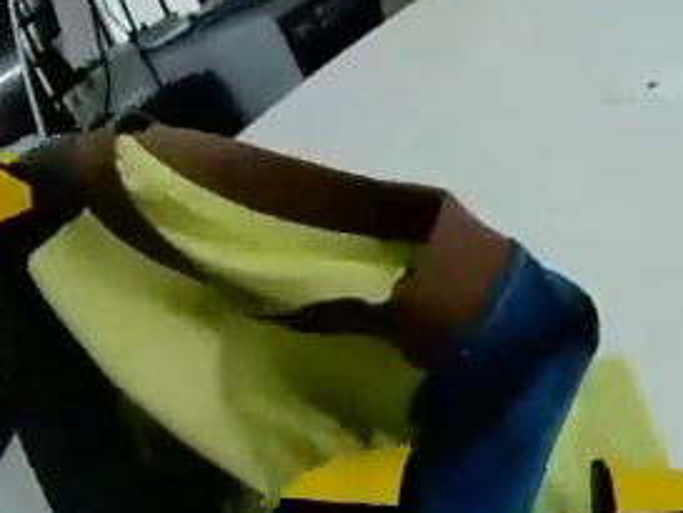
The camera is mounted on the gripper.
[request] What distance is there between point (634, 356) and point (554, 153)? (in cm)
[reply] 17.6cm
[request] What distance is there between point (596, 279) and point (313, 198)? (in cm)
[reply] 16.2cm
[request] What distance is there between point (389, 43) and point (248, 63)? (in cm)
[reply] 166.8cm
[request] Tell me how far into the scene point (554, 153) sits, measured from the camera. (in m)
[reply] I'd say 0.329m.
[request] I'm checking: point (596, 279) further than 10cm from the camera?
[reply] Yes
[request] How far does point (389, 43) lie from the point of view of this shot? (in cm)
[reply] The depth is 69.4cm.
